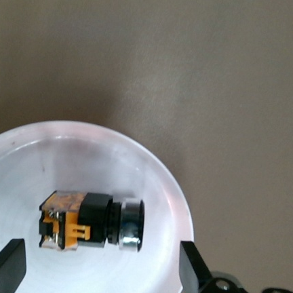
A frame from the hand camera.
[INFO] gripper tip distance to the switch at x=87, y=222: 19 mm.
